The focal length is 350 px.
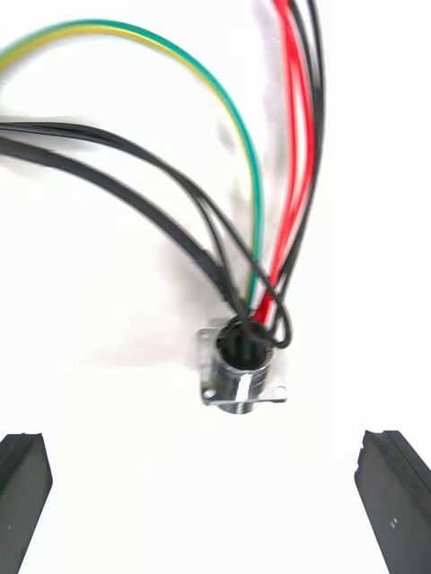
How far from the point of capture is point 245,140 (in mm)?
120

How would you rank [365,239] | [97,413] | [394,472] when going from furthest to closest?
1. [97,413]
2. [365,239]
3. [394,472]

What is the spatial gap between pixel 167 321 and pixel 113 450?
0.084 metres

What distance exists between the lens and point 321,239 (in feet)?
0.434

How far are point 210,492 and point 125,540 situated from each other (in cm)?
6.9

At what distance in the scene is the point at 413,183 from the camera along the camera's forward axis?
0.402ft

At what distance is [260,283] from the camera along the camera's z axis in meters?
0.141

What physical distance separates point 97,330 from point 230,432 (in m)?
0.082

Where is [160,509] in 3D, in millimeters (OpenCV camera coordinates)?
(-30, 128, 199)

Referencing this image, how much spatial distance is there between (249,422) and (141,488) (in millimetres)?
76

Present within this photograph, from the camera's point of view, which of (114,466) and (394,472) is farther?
(114,466)

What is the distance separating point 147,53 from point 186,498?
20.9 centimetres

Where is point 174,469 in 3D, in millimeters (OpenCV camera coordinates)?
(-20, 98, 185)

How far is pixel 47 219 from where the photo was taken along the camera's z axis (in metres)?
0.135

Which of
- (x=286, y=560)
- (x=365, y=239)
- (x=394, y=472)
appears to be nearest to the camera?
(x=394, y=472)

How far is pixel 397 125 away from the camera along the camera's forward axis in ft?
0.380

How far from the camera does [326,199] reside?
0.415 ft

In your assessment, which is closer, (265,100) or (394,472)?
(394,472)

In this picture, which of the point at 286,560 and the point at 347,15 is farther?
the point at 286,560

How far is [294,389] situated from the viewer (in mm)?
160

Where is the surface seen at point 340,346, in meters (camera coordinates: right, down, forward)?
(0.055, 0.026, 0.150)

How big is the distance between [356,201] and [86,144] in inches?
3.87

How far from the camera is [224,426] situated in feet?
0.563
